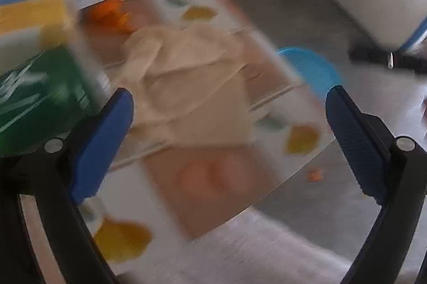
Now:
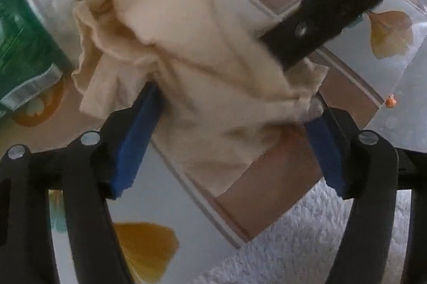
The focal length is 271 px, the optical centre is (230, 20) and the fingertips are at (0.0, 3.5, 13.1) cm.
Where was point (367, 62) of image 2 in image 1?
[278, 155]
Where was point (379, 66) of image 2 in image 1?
[287, 158]
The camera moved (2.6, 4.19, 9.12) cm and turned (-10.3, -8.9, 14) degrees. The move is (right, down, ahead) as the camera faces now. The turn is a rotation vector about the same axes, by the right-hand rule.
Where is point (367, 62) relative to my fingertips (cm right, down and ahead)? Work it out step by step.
In image 1: (278, 155)
Lens distortion: large, but it mostly cancels out here
Corrected for the turn = (278, 155) rotated by (10.3, 8.9, -14) degrees = (343, 84)
Shift in x = 343 − 367 = -24 px
Pixels from centre = 343 − 230 = 113 px
Depth = (focal length × move right − pixels from centre × move ahead) / shift = (271 × 2.6 − 113 × 9.12) / (-24) = (704.6 − 1030.56) / (-24) = -325.96 / (-24) = 13.6 cm
Right of the camera ≈ 7.7 cm
Down from the camera ≈ 2.3 cm
From the fingertips = (right, down, depth) − fingertips = (7.7, 2.3, 13.6) − (0.0, 3.5, 13.1) = (7.7, -1.2, 0.5) cm
Between the fingers? no
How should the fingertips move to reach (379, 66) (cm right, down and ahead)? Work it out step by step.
In image 1: (287, 158)
Lens distortion: too large to triangulate
Estimated depth ≈ 13.8 cm
Right of the camera ≈ 8.6 cm
Down from the camera ≈ 2.6 cm
From the fingertips = (right, down, depth) − fingertips = (8.6, 2.6, 13.8) − (0.0, 3.5, 13.1) = (8.6, -0.9, 0.7) cm
Between the fingers? no
